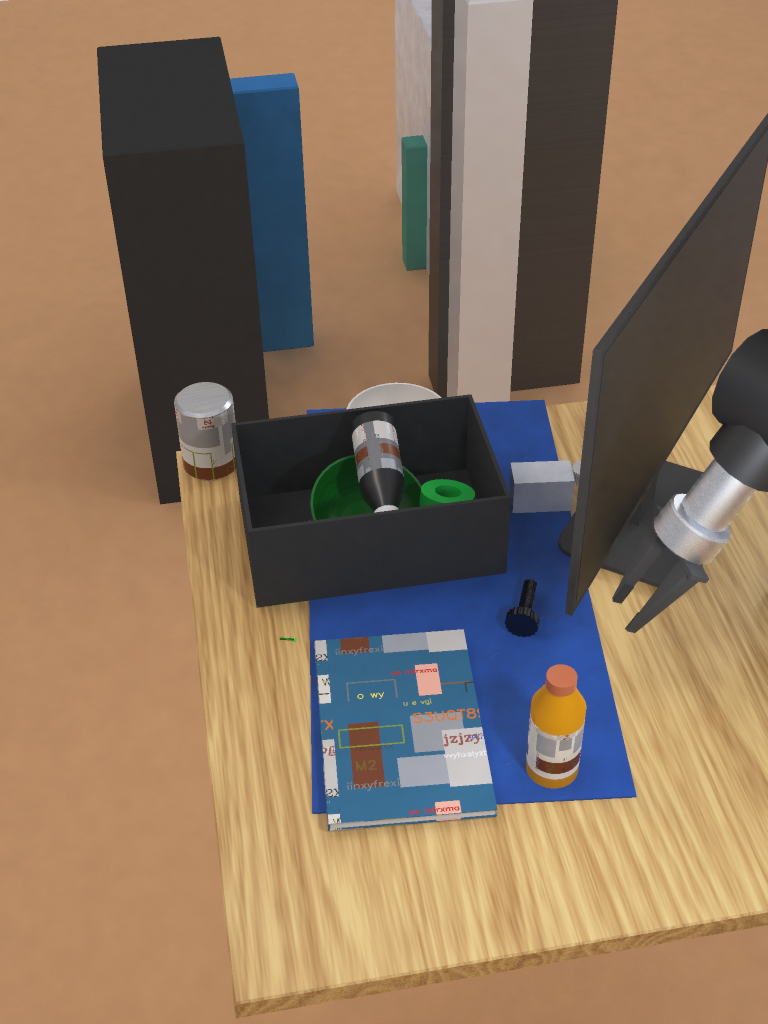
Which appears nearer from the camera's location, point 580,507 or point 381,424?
point 580,507

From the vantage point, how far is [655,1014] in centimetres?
217.4

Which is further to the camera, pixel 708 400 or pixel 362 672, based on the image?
pixel 708 400

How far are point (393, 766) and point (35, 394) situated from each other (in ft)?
7.60

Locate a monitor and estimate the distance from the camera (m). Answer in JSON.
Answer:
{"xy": [661, 377], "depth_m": 1.472}

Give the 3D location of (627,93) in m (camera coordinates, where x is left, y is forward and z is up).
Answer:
(-0.849, 4.718, 1.459)

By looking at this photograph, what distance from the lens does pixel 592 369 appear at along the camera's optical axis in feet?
4.06

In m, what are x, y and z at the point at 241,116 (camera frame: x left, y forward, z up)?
(0.330, 3.132, 0.915)

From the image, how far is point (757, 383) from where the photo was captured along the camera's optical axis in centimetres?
108.7

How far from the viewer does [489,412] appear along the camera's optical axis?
185.5cm

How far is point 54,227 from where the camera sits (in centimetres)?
408.1

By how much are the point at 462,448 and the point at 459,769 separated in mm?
491

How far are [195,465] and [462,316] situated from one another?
1.34 meters

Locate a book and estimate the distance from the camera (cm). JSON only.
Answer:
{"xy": [401, 731], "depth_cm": 142.5}

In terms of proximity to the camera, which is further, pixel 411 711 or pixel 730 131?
pixel 730 131

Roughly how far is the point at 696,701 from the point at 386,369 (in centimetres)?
214.6

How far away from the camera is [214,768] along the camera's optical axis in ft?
4.63

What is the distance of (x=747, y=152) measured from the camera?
150.8cm

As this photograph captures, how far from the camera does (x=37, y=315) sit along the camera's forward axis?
3723 mm
